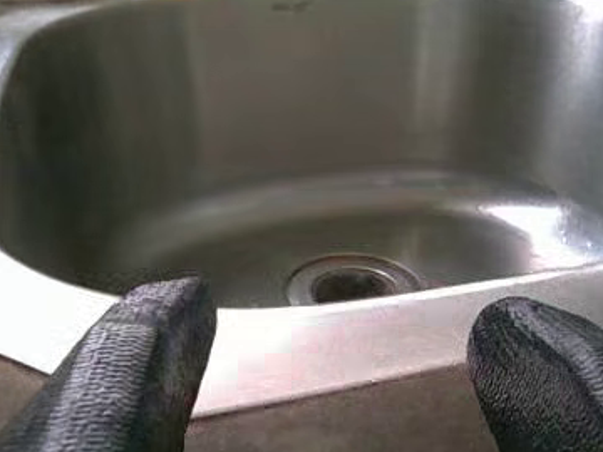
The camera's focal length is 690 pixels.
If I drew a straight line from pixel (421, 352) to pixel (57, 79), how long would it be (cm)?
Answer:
37.8 centimetres
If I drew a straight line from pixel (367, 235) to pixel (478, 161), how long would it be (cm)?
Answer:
13.2 centimetres
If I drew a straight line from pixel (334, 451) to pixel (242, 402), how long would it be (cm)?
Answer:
1.9 centimetres
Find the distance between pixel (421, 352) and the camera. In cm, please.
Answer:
12.8 centimetres
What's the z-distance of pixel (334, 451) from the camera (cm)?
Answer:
10.9 centimetres
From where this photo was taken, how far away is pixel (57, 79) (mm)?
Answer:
438 millimetres
